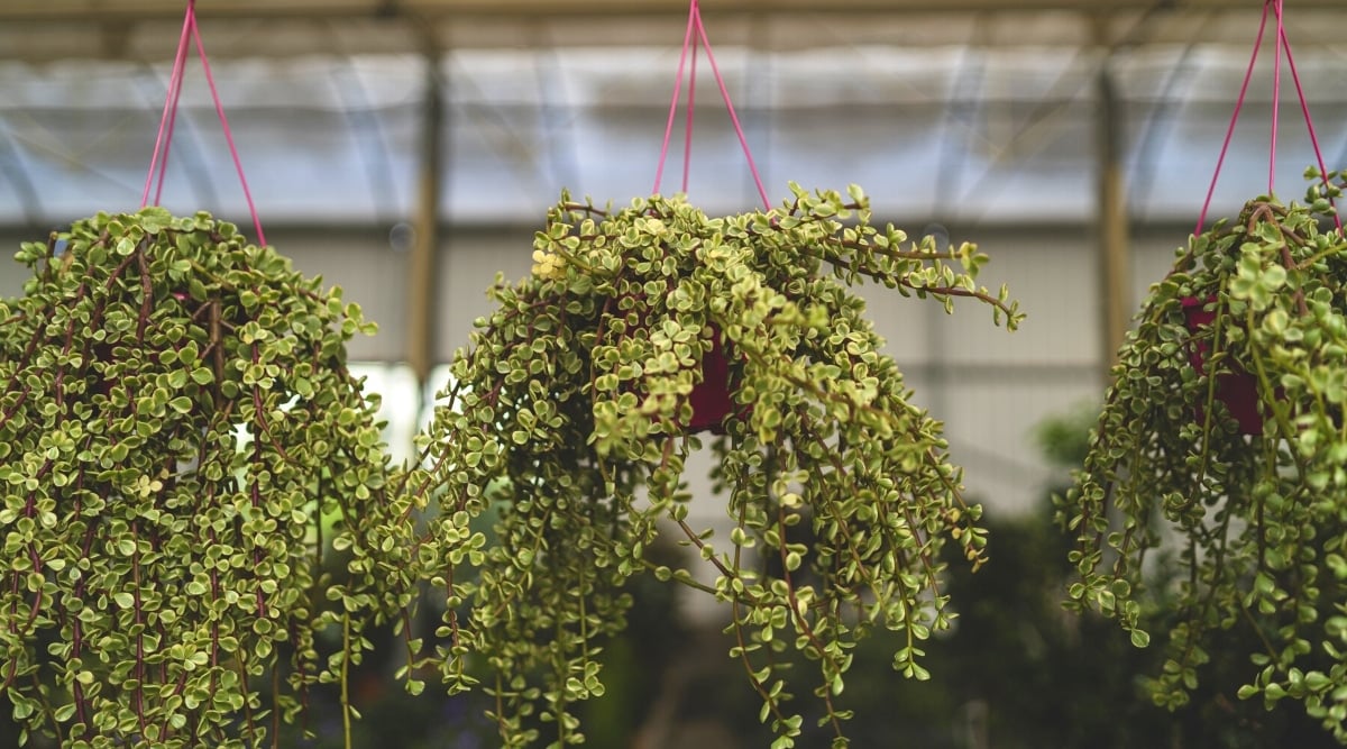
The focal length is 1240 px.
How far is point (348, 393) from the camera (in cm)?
113.3
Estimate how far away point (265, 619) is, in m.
1.055
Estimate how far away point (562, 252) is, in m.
1.075
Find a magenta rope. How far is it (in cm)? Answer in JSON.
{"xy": [227, 134], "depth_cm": 117.4}
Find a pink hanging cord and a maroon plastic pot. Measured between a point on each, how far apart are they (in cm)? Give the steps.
Pink hanging cord: at (689, 117), depth ~ 115.5 cm
Maroon plastic pot: at (1227, 383), depth ~ 110.5 cm
Difference in the image plane ~ 53.9 cm
Depth difference = 115.5 - 110.5 = 5.0 cm
Distance = sqrt(difference in the image plane**2 + depth difference**2) = sqrt(53.9**2 + 5.0**2) = 54.1 cm
